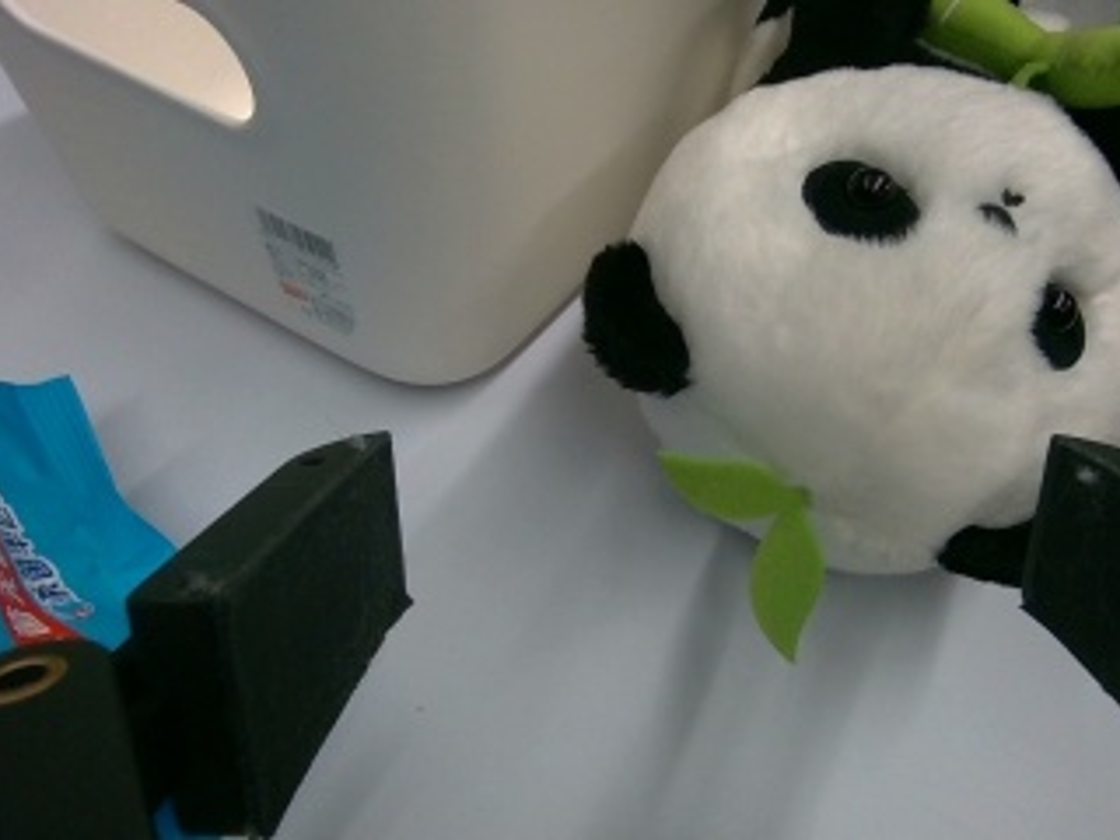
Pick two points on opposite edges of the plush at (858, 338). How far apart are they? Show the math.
True size ≈ 11.9 cm
Endpoints: (710, 514), (1056, 105)
Apparent size = √((1056 − 710)² + (514 − 105)²) = 536 px
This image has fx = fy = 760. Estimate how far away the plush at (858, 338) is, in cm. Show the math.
Depth = focal length × true size / apparent size = 760 × 11.9 / 536 = 16.9 cm
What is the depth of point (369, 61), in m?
0.138
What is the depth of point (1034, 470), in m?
0.164
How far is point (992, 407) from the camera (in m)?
0.157
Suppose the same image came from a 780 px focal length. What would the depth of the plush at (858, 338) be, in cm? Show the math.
Depth = focal length × true size / apparent size = 780 × 11.9 / 536 = 17.3 cm
